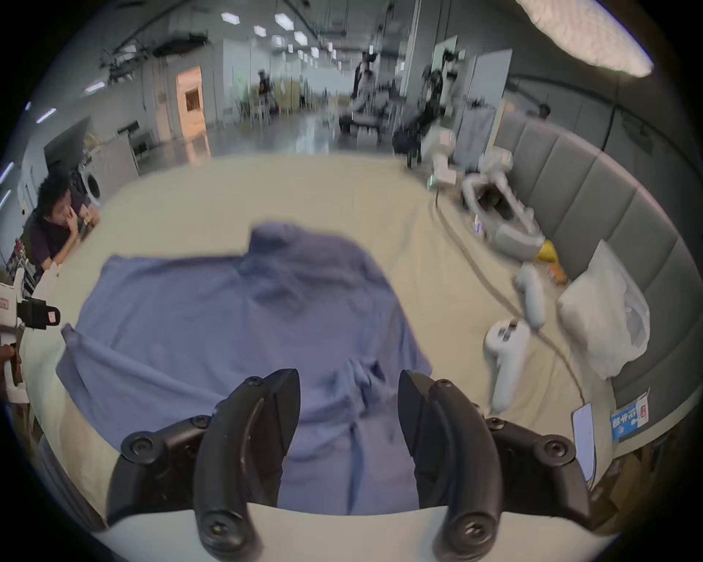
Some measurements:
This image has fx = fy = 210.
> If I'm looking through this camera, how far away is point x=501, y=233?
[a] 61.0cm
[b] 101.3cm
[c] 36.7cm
[c]
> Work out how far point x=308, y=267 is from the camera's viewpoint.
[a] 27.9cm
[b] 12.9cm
[a]
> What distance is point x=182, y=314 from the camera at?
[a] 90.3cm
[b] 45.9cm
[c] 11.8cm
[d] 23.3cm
[d]
